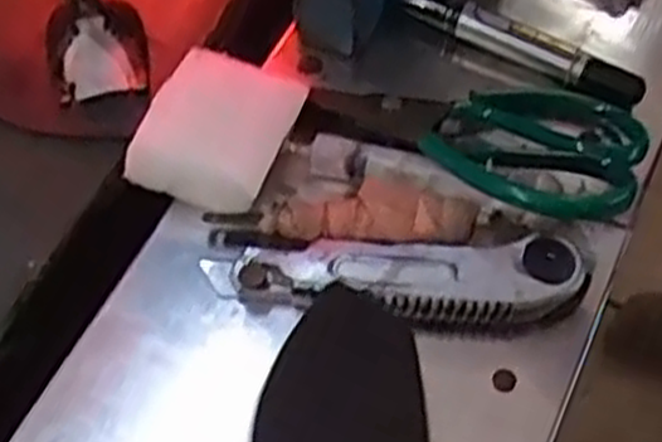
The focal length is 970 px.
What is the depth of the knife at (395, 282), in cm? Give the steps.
Edges: (216, 292), (592, 275)
Physical size across the view ~ 16.4 cm
Apparent size = sqrt((592 - 216)**2 + (292 - 275)**2) = 376 px
Distance = focal length * physical size / apparent size = 970 * 16.4 / 376 = 42.3 cm
